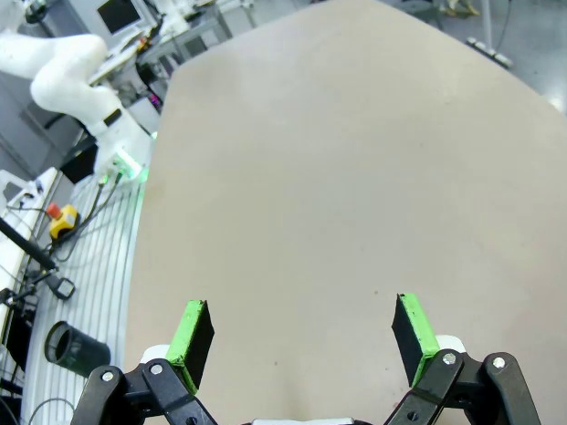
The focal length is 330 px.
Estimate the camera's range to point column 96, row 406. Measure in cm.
7.1 centimetres
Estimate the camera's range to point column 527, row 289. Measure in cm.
21.4 centimetres
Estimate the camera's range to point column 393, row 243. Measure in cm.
29.4 centimetres
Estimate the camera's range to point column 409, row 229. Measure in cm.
29.6 centimetres
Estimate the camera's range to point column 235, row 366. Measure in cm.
27.4 centimetres
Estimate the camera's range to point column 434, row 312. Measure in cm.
23.9 centimetres
